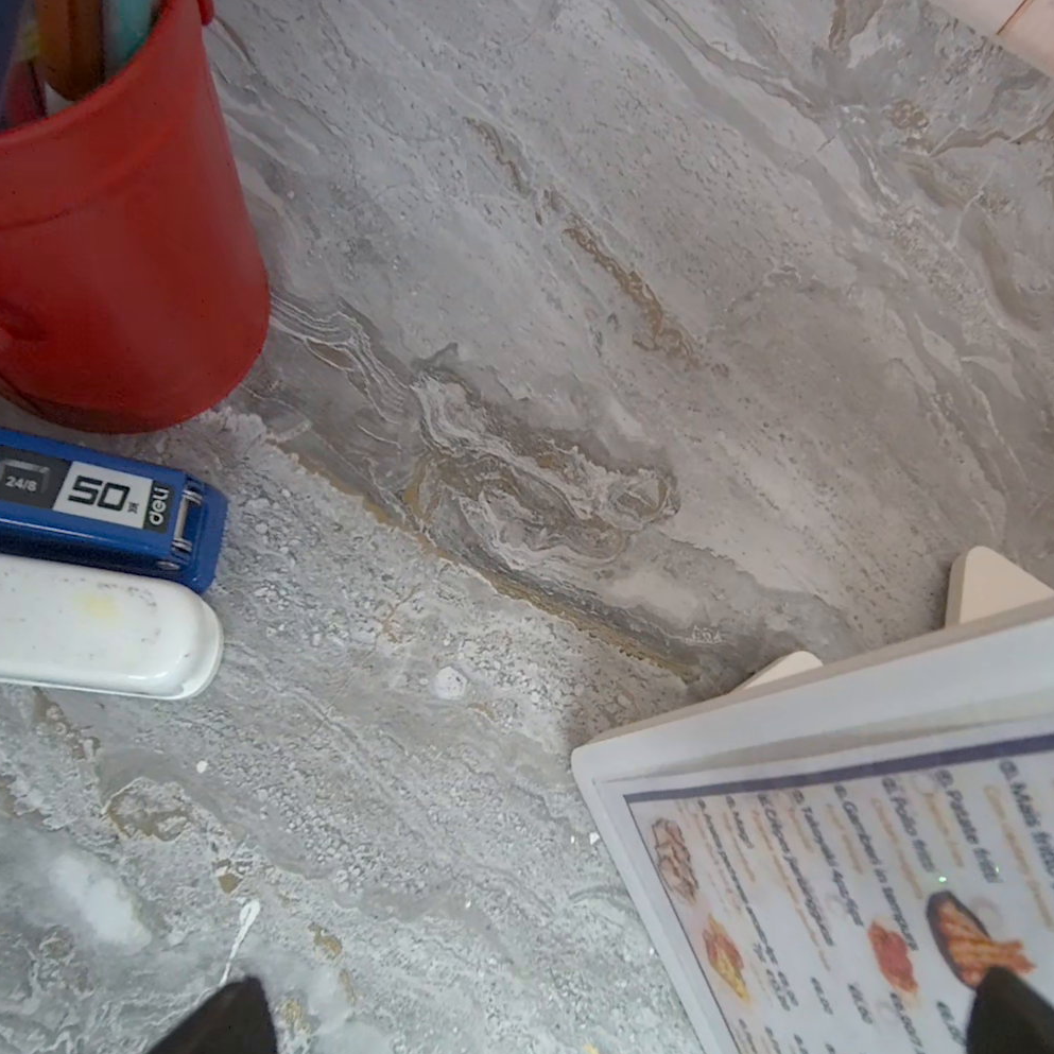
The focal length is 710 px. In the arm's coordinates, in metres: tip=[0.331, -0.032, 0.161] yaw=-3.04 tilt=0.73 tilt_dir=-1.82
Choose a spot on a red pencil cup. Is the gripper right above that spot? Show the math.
Red pencil cup: at (64, 242)
Spot straight below the gripper: (482, 858)
Error right in the picture ~ -0.100 m
Error up in the picture ~ 0.128 m
Picture right, in the arm's axes = (cos(yaw), sin(yaw)) = (cos(-3.04), sin(-3.04)) = (-0.995, -0.101)
Picture up, in the arm's axes = (-sin(yaw), cos(yaw)) = (0.101, -0.995)
Move = error right * picture right + error up * picture up = -0.100 * (-0.995, -0.101) + 0.128 * (0.101, -0.995) = (0.112, -0.117) m
Goal = tip + move = (0.331, -0.032) + (0.112, -0.117) = (0.443, -0.149) m
Length of the move = sqrt(0.112**2 + (-0.117)**2) = 0.162 m
Lined up (within 0.02 m)? 0.162 >= 0.02, so no
